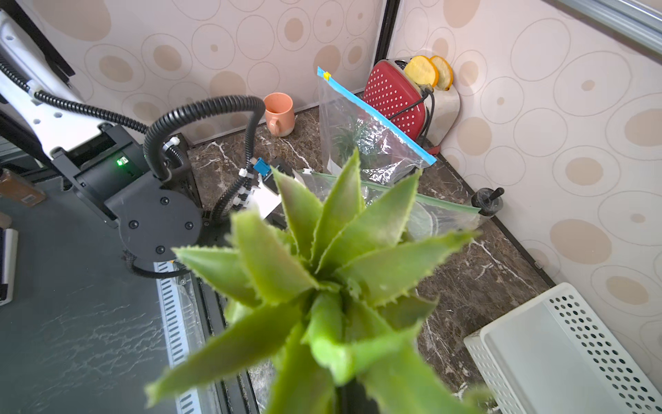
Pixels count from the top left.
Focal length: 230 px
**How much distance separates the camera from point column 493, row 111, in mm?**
600 mm

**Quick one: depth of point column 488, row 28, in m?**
0.540 m

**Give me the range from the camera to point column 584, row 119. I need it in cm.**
45.2 cm

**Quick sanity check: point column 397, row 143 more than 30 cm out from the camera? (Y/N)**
Y

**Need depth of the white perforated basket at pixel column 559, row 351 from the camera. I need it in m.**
0.504 m

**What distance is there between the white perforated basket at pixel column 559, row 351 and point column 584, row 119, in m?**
0.456 m

